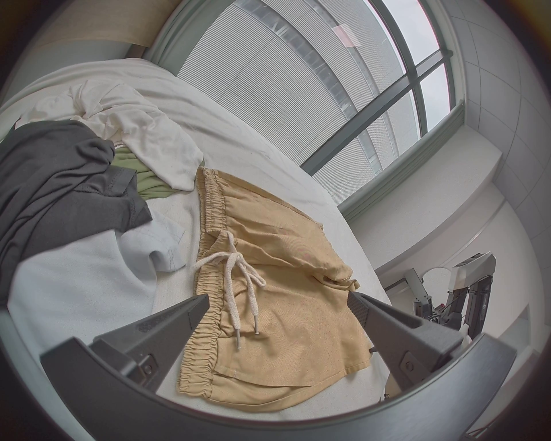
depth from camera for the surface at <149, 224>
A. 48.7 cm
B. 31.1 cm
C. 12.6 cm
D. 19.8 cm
C.

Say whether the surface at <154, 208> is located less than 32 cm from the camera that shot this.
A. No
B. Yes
B.

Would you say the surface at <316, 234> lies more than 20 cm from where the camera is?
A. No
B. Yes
B.

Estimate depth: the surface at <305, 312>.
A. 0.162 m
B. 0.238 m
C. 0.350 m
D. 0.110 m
B.

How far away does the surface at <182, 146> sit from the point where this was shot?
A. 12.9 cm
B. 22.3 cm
B.

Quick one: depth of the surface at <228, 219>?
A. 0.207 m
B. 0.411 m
A.

